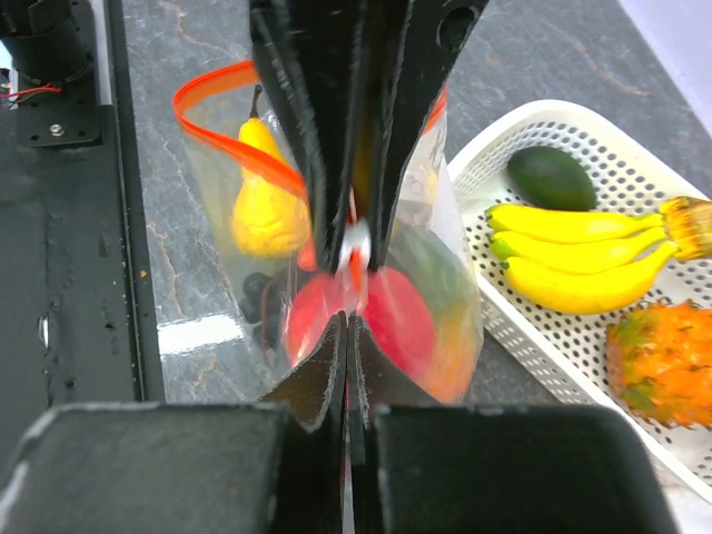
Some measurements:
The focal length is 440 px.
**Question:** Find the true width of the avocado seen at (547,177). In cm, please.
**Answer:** 8 cm

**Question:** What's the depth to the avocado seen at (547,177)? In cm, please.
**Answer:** 43 cm

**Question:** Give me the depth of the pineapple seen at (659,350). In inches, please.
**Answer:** 13 in

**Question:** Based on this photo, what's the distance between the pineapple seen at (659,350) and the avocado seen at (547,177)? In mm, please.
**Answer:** 187 mm

